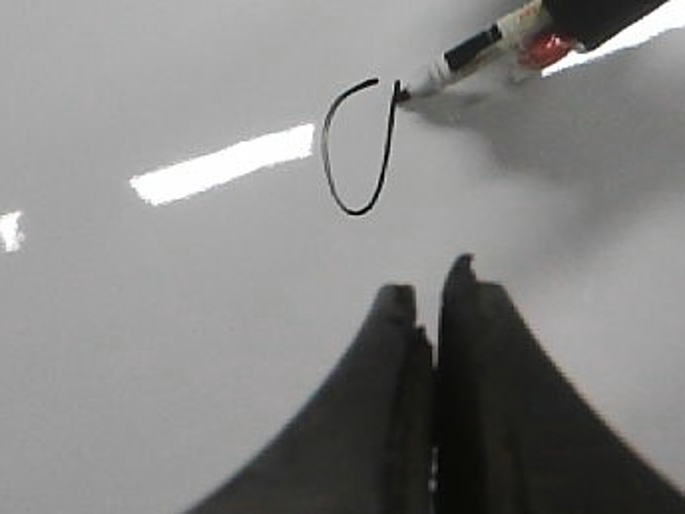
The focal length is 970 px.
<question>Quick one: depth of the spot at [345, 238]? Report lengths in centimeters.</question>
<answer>44.3</answer>
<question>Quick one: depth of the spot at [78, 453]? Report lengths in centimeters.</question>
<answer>40.2</answer>
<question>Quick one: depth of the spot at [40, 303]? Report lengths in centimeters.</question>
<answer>39.9</answer>
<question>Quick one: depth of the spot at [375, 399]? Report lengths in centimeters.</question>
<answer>9.1</answer>
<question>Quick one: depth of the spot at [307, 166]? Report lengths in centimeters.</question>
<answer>43.8</answer>
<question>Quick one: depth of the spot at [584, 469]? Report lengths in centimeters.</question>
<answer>7.6</answer>
